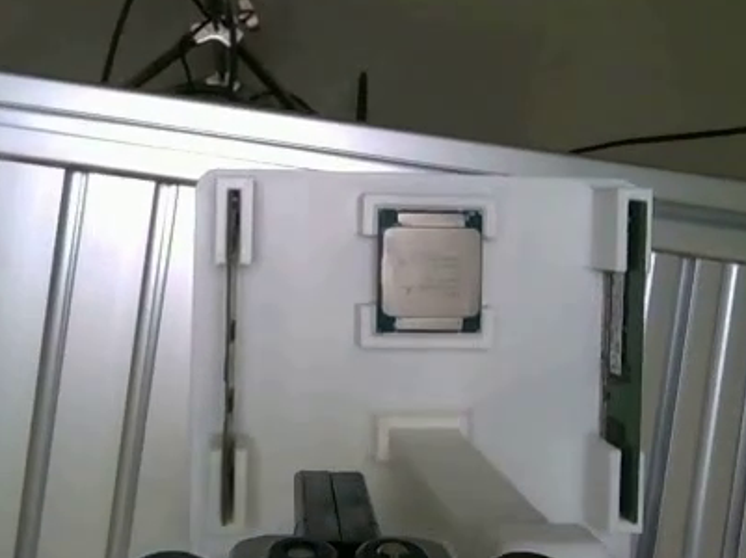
Please report the distance between the lens and the square silver processor chip at column 430, row 265. (Unit: meters)
0.307 m
how wide would u say the square silver processor chip at column 430, row 265 is
(Unit: meters)
0.042 m
